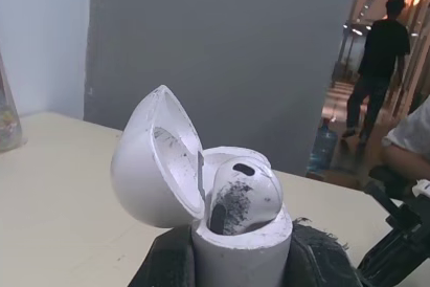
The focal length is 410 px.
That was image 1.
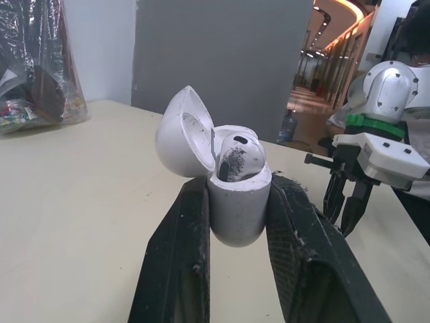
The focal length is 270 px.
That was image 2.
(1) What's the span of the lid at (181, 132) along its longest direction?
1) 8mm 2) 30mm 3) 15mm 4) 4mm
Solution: 2)
